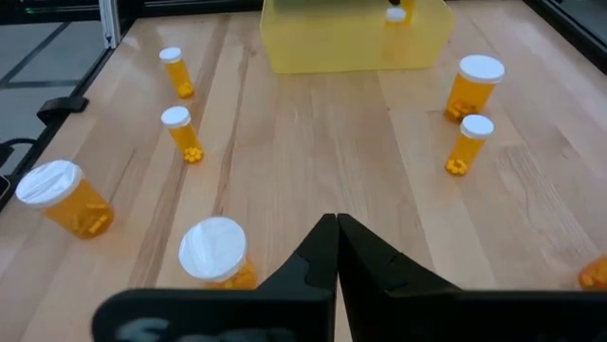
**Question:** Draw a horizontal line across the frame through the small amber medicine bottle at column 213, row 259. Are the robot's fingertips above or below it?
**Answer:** In the frame, the robot's fingertips are above the small amber medicine bottle at column 213, row 259.

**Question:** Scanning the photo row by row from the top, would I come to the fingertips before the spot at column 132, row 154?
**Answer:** No.

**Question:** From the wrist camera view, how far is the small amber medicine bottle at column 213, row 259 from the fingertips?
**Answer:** Right now, the small amber medicine bottle at column 213, row 259 is 120mm from the gripper tips.

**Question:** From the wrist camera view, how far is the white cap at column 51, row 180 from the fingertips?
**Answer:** Right now, the white cap at column 51, row 180 is 258mm from the gripper tips.

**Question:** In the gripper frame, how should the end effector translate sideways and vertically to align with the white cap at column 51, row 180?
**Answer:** In the gripper's frame, pointing the fingers straight at the white cap at column 51, row 180 calls for a shift of 218mm left and 39mm down.

